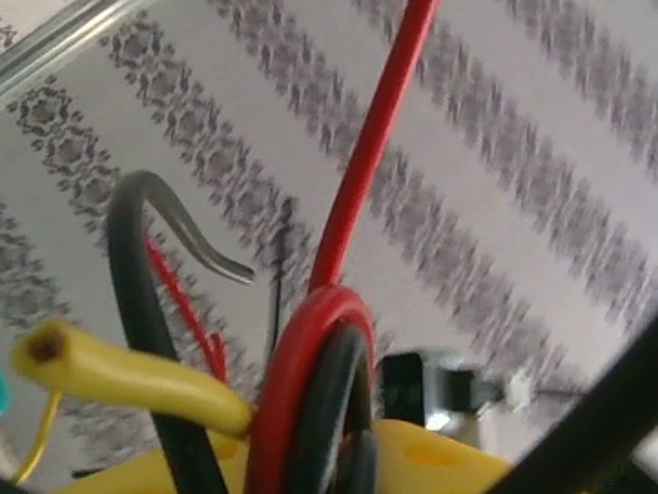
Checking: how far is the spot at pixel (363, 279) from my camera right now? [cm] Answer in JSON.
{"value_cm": 78.5}
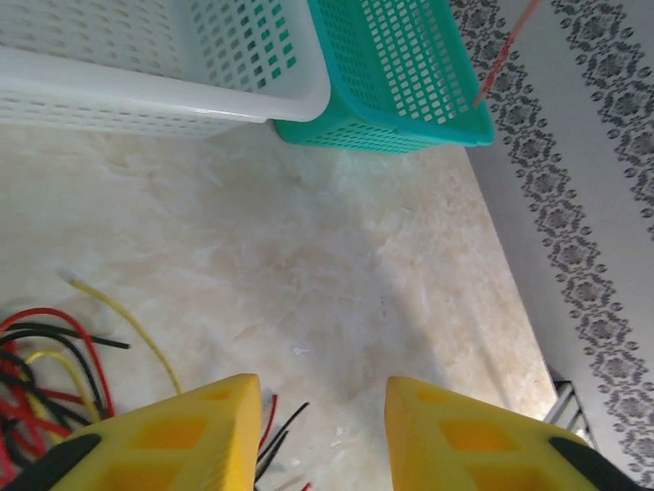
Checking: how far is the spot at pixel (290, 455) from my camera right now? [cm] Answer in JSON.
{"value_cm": 28.3}
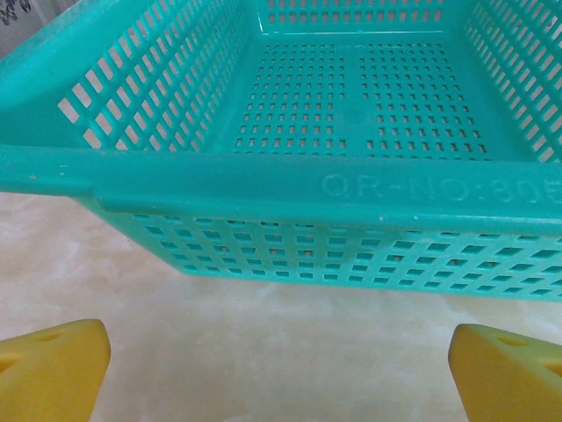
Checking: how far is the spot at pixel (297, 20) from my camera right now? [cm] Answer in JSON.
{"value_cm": 33.9}
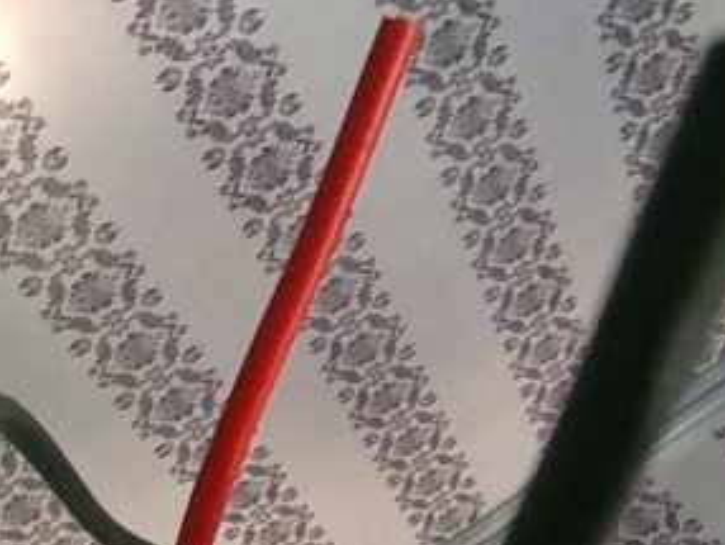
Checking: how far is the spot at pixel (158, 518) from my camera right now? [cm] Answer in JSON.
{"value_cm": 73.4}
